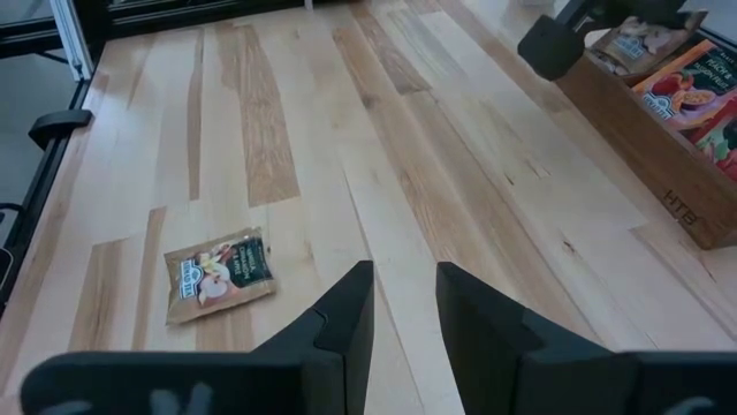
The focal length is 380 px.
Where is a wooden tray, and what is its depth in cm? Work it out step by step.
Pixel: (686, 182)
Endpoints: (634, 172), (677, 134)
Size in pixels = sqrt((677 - 634)^2 + (172 - 134)^2) = 57 px
True size ≈ 4.6 cm
Depth = focal length * true size / size in pixels = 380 * 4.6 / 57 = 30.7 cm
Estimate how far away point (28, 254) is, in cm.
30.6
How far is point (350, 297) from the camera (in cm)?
8.0
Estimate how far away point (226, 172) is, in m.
0.357
